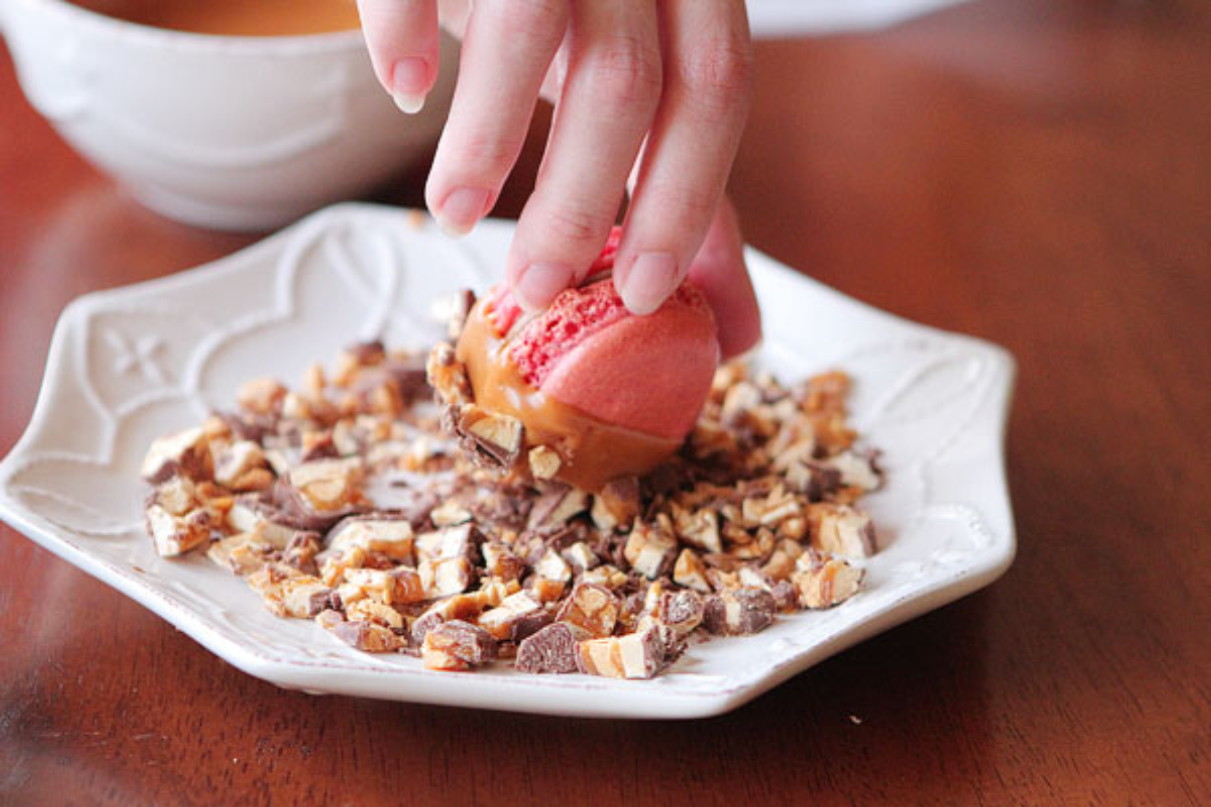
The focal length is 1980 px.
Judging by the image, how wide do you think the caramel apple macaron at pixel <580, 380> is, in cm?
I'd estimate 5.0 cm.
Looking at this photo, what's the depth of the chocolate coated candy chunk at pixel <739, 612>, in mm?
Depth: 329 mm.
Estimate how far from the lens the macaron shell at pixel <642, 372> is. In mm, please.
Approximately 351 mm.
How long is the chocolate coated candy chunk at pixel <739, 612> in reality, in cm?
Approximately 1.2 cm.
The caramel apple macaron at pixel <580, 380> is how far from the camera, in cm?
The caramel apple macaron at pixel <580, 380> sits about 34.7 cm away.
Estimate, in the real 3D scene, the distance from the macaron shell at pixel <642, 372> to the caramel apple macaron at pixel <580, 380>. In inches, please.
Estimated: 0.5 in.
